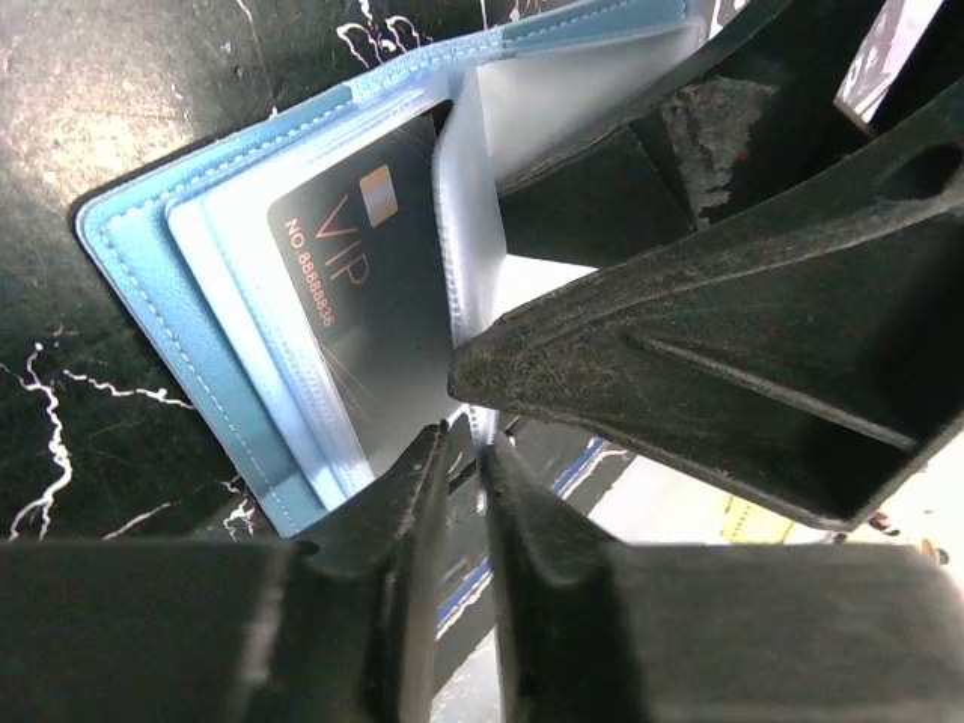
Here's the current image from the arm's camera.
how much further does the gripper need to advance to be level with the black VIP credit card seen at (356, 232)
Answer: Looks like 0.029 m.
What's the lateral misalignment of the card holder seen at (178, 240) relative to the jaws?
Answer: 0.050 m to the left, more or less.
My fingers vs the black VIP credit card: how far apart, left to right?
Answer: 0.025 m to the left, roughly.
